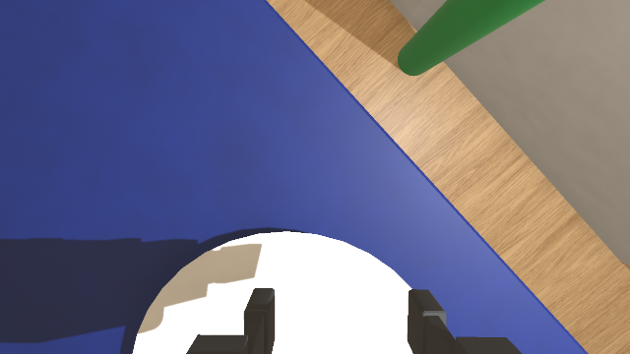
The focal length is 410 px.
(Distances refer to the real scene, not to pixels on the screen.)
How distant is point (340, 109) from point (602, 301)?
1.277 metres

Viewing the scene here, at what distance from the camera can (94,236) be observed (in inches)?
11.49

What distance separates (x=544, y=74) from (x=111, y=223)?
76.7cm

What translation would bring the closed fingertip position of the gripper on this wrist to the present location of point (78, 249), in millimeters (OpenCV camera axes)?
(-181, -3, 132)

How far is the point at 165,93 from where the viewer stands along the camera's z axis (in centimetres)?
28.0

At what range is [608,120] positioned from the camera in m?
0.700

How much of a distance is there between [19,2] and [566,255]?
4.338ft

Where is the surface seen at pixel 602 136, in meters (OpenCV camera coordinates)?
(0.530, -0.075, 0.751)

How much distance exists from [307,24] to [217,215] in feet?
3.061

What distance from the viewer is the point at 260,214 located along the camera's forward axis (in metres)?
0.288

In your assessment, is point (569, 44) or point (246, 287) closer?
point (246, 287)

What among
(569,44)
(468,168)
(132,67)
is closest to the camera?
(132,67)

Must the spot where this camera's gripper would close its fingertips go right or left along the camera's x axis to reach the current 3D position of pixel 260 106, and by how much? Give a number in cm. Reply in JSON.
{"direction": "left", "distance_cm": 4.8}

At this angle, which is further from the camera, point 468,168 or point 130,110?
point 468,168

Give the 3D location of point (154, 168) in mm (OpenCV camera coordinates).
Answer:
(-113, -6, 286)

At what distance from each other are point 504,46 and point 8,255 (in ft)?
2.740

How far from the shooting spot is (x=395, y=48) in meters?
1.111

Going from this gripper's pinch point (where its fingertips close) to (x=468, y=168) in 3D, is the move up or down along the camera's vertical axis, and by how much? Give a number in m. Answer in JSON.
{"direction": "up", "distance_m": 0.078}

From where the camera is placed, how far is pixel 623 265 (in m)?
1.165

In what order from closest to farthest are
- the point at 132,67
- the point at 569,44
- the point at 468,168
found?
1. the point at 132,67
2. the point at 569,44
3. the point at 468,168

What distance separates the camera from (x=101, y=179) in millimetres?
287

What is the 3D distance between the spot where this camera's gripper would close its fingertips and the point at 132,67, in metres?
0.221

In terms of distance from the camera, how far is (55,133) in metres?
0.284

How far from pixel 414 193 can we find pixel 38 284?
279mm

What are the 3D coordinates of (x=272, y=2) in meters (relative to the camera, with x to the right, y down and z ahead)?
(-0.116, -0.473, 1.104)

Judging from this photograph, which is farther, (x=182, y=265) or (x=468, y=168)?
(x=468, y=168)

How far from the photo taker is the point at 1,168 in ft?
0.944
